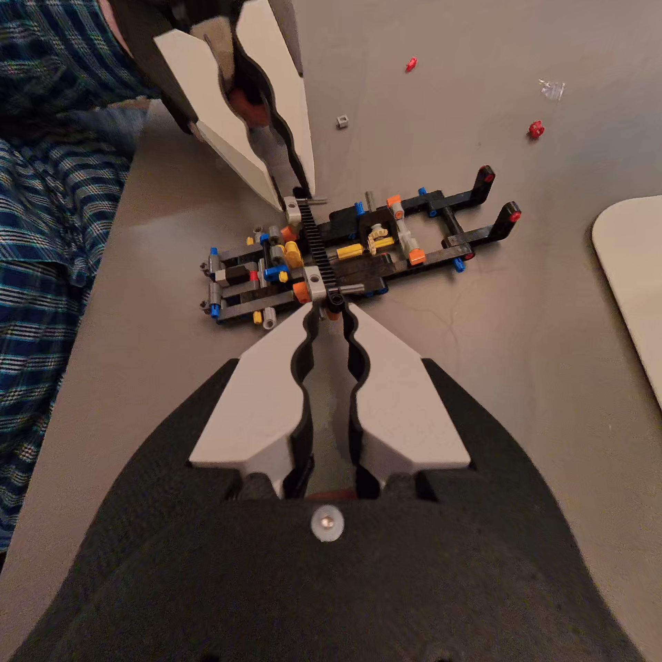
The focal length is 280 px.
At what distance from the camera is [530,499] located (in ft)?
0.187

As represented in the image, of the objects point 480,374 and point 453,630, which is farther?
point 480,374

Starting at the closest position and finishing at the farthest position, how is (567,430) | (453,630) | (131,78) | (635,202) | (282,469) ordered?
(453,630) → (282,469) → (567,430) → (635,202) → (131,78)

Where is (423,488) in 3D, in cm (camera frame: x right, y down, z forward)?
(2.0, 3.5, 6.1)

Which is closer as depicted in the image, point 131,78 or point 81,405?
point 81,405

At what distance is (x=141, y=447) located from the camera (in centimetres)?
6.6

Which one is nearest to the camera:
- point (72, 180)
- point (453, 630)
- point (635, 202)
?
point (453, 630)

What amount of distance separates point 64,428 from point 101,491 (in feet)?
0.173

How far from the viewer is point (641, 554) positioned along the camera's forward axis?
0.388ft

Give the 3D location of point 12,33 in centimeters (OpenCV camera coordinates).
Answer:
(-23.0, -21.5, 20.0)

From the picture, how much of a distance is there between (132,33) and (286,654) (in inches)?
9.59

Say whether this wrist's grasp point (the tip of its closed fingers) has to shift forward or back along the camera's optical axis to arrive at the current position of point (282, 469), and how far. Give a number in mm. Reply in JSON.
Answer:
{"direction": "back", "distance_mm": 82}

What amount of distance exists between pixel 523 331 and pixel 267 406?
152mm

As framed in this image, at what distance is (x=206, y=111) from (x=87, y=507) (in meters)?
0.238

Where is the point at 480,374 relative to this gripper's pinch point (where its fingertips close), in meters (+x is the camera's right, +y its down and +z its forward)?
(0.082, 0.039, 0.001)

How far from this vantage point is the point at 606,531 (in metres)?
0.123

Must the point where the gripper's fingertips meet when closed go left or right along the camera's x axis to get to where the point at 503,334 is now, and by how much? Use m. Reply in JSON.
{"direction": "right", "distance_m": 0.098}

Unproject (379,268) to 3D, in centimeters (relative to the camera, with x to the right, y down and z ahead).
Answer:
(3.1, -3.9, 17.4)

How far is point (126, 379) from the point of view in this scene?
18.8 centimetres

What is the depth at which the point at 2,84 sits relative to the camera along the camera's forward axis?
0.219 m

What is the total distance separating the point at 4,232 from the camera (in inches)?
6.23

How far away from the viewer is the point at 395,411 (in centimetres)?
7.5

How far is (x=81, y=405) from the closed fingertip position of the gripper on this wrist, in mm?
183

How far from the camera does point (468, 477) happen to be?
6.1 cm

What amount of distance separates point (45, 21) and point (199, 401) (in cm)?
31.9

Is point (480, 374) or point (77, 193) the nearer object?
point (480, 374)

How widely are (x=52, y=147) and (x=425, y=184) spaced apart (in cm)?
34.5
